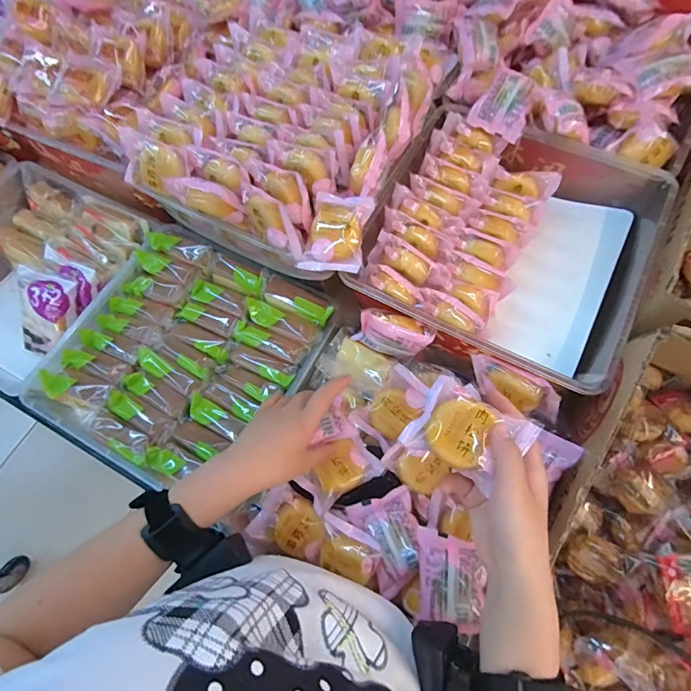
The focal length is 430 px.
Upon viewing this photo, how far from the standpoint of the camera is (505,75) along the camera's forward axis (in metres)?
0.533

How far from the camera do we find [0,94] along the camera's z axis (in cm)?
56.7

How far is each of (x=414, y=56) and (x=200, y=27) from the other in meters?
0.304

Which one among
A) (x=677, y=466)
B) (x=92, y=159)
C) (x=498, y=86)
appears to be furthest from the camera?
(x=92, y=159)

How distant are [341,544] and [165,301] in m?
0.394

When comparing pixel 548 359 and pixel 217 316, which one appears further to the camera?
pixel 217 316

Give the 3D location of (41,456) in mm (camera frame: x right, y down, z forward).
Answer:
(-980, 357, 1382)

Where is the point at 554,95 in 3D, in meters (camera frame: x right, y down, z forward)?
(0.242, -0.290, 0.497)

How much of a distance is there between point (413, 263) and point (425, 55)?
11.99 inches

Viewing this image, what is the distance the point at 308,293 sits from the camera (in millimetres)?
565

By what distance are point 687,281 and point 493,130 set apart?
0.291 metres

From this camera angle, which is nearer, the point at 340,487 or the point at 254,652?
the point at 254,652

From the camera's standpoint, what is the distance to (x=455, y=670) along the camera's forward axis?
0.305m

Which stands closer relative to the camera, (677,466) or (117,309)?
(677,466)

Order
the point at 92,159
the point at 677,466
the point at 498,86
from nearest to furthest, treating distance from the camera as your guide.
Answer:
1. the point at 677,466
2. the point at 498,86
3. the point at 92,159

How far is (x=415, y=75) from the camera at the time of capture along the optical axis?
48.9 centimetres

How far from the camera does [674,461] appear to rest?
452 mm

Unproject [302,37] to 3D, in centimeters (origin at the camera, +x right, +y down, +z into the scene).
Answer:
(-5.6, -39.9, 55.7)

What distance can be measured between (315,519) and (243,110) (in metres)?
0.487

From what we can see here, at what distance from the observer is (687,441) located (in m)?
0.454

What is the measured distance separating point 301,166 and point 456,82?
0.254 metres

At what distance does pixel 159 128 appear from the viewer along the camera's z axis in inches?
19.81

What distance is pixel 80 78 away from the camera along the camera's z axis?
1.705 feet
